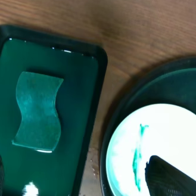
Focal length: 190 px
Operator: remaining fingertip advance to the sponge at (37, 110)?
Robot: Approx. 18.2 cm.
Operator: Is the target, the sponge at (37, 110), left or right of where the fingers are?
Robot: I'm going with left.
